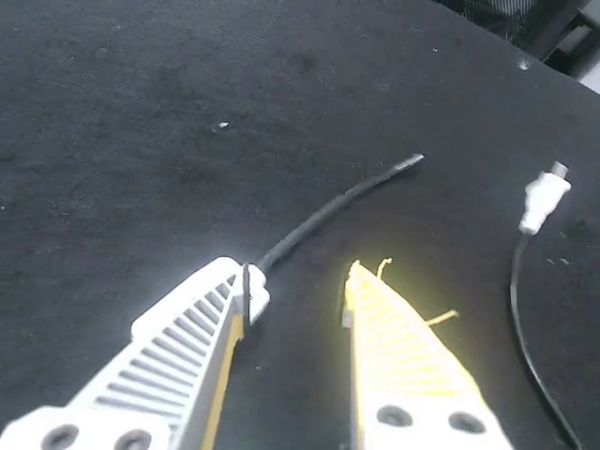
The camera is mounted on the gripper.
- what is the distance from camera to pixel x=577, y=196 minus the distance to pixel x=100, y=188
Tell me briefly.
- About 4.2 in further away.
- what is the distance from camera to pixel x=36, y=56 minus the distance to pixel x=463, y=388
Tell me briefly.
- About 5.1 in further away.
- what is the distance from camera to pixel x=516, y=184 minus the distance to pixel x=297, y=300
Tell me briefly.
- About 3.6 in further away.
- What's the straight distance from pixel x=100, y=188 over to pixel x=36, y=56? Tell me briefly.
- Best guess: 3.3 in.
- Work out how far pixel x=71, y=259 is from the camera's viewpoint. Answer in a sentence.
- The camera is 6.6 in from pixel x=71, y=259.
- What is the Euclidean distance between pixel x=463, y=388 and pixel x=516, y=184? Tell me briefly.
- Somewhere around 9.4 in.
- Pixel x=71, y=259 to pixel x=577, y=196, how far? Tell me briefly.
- Roughly 12.3 in in a straight line.
